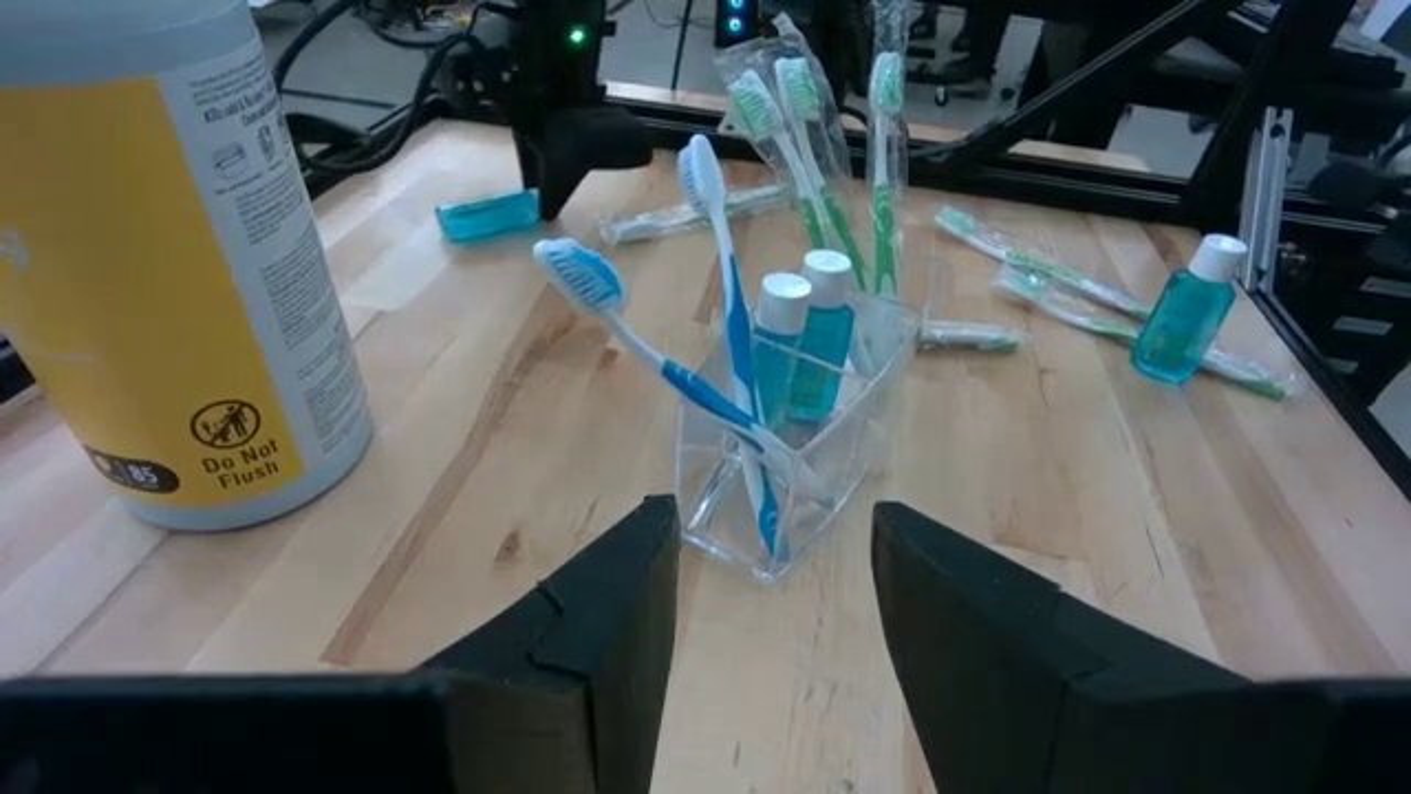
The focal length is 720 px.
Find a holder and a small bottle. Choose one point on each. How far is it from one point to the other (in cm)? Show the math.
Holder: at (717, 514), depth ≈ 33.6 cm
Small bottle: at (1198, 298), depth ≈ 41.6 cm
Gap in the image plane ≈ 30.5 cm
Depth gap = 41.6 - 33.6 = 8.0 cm
Distance = sqrt(gap in the image plane^2 + depth gap^2) = sqrt(30.5^2 + 8.0^2) = 31.5 cm
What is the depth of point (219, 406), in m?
0.272
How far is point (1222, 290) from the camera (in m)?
0.409
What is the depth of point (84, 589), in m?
0.280
